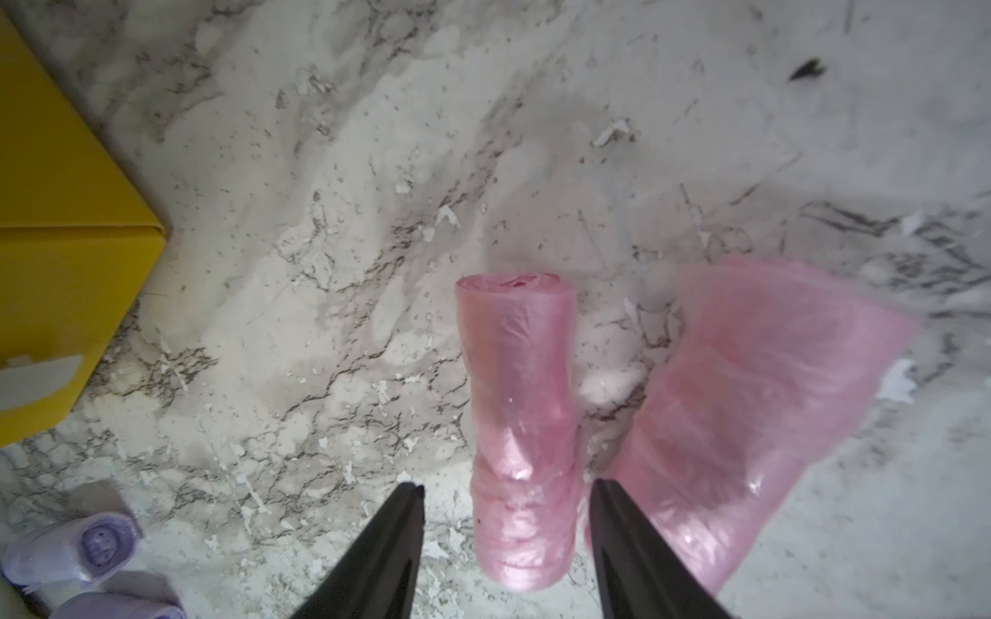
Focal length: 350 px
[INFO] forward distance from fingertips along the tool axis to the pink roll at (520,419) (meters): 0.019
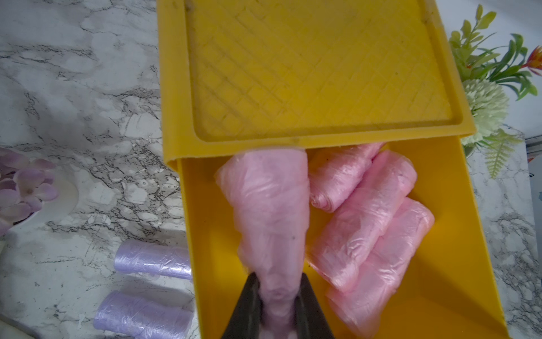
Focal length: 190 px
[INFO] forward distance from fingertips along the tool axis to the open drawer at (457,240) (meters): 0.043
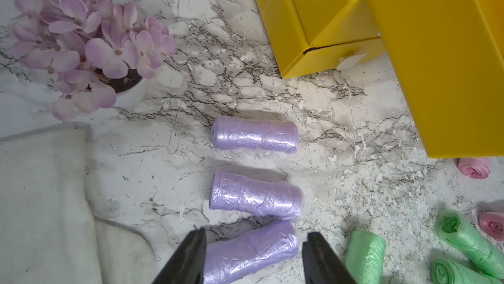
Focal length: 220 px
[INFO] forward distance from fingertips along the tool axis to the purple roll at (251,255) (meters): 0.075
